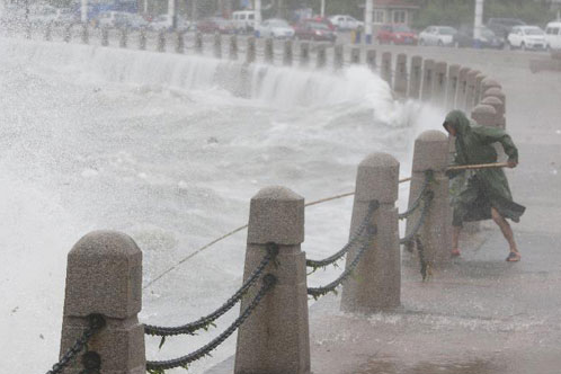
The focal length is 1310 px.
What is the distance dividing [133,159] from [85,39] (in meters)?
39.3

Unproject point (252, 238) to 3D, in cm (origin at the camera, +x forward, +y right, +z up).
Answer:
(741, -16, -29)

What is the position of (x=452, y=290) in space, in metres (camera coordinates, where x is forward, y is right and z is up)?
(10.48, 1.37, -0.82)

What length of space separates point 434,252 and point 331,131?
895 inches

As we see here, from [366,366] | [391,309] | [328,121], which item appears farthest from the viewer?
[328,121]

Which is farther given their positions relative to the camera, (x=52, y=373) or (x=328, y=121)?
(x=328, y=121)

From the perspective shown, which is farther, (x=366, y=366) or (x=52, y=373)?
(x=366, y=366)

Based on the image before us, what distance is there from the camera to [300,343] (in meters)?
7.54

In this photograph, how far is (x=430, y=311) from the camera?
31.6ft

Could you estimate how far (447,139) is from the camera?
11.7m

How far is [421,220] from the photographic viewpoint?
11254mm

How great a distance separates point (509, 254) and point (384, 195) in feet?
9.80

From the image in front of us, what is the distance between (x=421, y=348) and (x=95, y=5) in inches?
2700

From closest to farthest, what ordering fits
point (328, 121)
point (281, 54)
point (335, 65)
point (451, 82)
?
point (451, 82) < point (328, 121) < point (335, 65) < point (281, 54)

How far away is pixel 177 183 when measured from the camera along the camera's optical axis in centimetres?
2421

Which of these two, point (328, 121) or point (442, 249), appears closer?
point (442, 249)

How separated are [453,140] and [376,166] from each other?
523 centimetres

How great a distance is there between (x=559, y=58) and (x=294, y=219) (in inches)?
1475

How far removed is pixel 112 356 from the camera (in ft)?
18.0

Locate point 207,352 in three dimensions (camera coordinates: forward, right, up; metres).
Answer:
(6.69, -0.37, -0.84)

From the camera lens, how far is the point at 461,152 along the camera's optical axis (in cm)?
1189

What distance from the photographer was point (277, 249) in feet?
24.3

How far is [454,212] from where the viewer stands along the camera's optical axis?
12.0 metres
